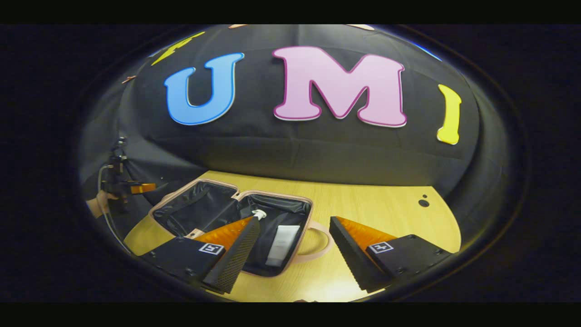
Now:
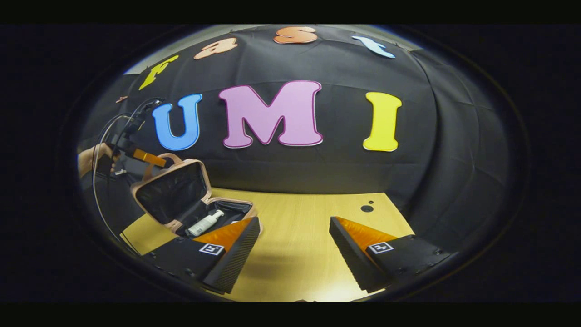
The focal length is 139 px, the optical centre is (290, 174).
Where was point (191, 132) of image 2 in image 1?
[221, 99]
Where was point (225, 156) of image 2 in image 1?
[272, 131]
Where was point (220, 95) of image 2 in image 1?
[276, 53]
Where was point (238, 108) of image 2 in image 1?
[302, 69]
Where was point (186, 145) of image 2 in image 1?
[210, 116]
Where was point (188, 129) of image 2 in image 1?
[216, 95]
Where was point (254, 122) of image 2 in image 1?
[327, 89]
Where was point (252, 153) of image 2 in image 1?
[313, 130]
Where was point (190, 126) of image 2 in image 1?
[220, 91]
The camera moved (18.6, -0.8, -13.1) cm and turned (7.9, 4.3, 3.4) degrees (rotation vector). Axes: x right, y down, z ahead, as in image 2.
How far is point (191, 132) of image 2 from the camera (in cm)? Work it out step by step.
Match in image 1: (221, 99)
Lens distortion: too large to triangulate
Depth by eye ≈ 45.8 cm
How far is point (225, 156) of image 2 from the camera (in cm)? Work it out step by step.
Match in image 1: (272, 131)
Lens distortion: too large to triangulate
Depth by eye ≈ 54.2 cm
